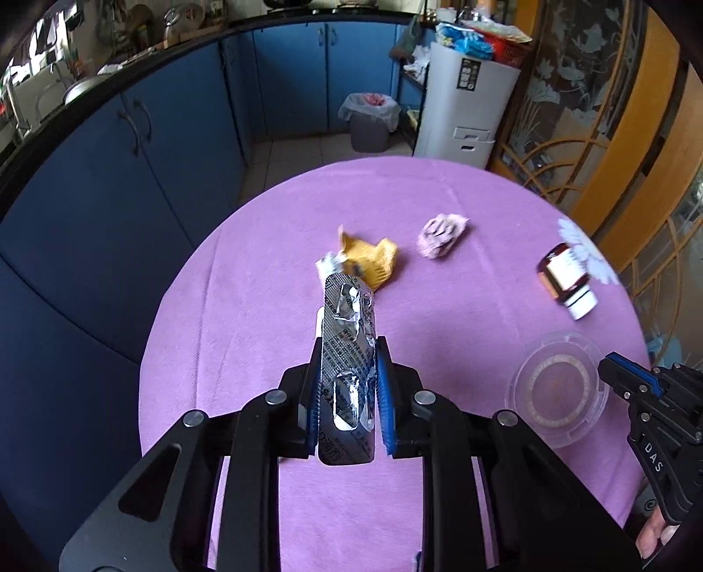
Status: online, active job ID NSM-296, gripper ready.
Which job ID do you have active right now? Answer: It's NSM-296.
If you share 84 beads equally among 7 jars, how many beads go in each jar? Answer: Each jar gets 12 beads.
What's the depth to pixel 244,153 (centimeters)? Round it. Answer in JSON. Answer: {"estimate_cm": 117}
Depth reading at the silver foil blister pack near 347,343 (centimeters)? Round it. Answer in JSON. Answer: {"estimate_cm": 11}
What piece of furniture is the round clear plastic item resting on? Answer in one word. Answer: Table
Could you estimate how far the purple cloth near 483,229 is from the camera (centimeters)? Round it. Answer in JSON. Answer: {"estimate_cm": 26}
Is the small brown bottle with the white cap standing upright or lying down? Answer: The bottle is lying on its side.
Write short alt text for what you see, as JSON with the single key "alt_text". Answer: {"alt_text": "A black gripper holding a silver foil blister pack in a kitchen with blue cupboards"}
